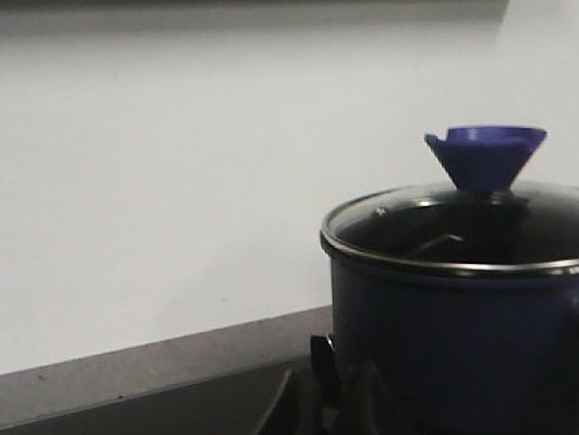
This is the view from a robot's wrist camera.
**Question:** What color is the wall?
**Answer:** The wall is white.

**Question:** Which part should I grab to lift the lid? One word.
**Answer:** Knob

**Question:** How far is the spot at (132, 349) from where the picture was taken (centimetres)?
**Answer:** 57.2 centimetres

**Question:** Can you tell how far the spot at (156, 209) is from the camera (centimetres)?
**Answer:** 55.3 centimetres

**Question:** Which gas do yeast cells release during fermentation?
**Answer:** Carbon dioxide

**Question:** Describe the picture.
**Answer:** A dark blue pot with a glass lid and a blue cone-shaped knob stands on a dark surface in front of a white wall.

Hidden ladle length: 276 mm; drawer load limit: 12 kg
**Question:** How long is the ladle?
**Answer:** The ladle is 276 mm long.

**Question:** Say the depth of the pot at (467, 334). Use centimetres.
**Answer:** 27.8 centimetres

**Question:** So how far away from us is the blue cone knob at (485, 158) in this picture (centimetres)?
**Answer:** 31.6 centimetres

